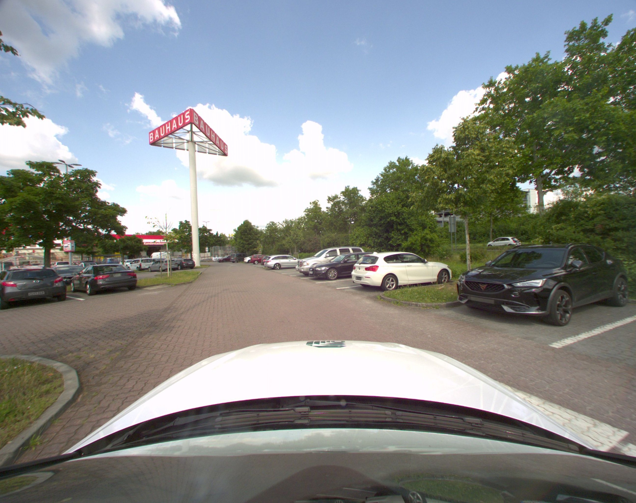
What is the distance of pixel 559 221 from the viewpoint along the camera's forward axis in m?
11.7

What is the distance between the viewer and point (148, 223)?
1570cm

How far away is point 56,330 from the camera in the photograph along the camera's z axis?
570 centimetres

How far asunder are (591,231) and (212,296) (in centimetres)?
1592

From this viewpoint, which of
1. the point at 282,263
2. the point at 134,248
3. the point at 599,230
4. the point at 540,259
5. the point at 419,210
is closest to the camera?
the point at 540,259

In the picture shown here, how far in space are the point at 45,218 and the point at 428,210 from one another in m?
18.7

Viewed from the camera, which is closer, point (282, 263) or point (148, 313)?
point (148, 313)

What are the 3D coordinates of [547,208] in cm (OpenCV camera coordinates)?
(1165, -214, 1235)

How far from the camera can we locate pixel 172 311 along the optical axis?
274 inches

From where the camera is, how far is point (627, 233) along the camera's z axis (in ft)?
29.1

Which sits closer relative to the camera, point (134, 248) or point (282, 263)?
point (282, 263)

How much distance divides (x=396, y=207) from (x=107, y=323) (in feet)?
61.7

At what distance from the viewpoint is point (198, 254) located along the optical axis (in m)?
35.8

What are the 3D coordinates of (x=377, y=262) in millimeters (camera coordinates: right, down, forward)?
(2038, 456, 8773)

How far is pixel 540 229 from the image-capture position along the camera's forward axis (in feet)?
38.8

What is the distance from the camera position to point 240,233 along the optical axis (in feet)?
194

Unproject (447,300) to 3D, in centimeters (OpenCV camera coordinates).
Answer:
(333, 133, 631)

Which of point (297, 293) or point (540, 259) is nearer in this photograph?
point (540, 259)

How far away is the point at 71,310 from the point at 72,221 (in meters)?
10.6

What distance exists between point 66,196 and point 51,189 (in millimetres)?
619

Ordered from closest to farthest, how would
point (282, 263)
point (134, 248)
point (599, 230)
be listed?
point (599, 230) → point (282, 263) → point (134, 248)

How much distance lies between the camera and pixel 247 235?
58338mm

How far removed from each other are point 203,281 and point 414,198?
13638 mm
